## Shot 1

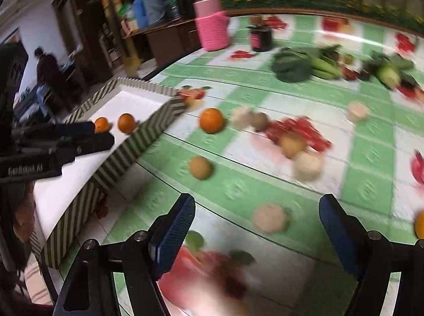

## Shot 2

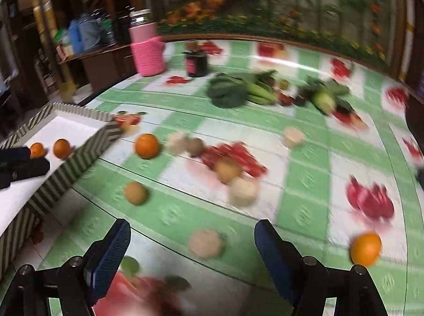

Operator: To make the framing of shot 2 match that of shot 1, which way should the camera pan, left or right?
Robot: left
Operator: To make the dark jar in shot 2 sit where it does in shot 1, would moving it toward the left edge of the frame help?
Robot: no
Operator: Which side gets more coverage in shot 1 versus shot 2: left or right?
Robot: left
